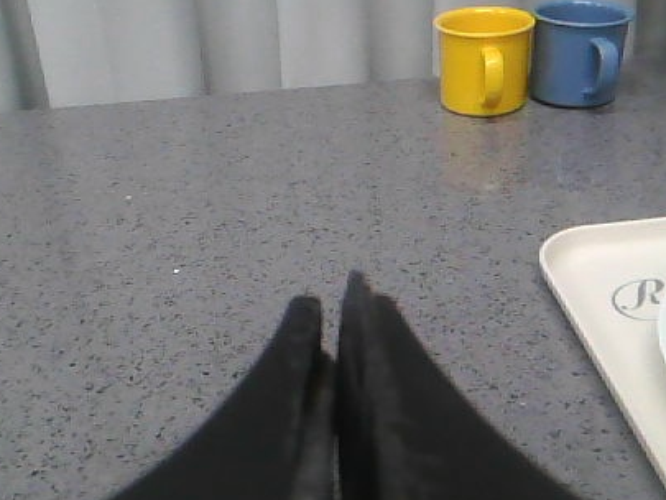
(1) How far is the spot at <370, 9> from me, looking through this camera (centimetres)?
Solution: Roughly 68.6 cm
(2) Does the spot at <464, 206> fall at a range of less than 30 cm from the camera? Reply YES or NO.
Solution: NO
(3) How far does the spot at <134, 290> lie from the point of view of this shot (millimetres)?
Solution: Roughly 443 mm
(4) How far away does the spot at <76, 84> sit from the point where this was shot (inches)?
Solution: Roughly 26.9 in
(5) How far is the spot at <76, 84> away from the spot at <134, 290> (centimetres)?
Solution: Roughly 31.1 cm
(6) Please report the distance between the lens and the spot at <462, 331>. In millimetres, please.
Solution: Roughly 395 mm
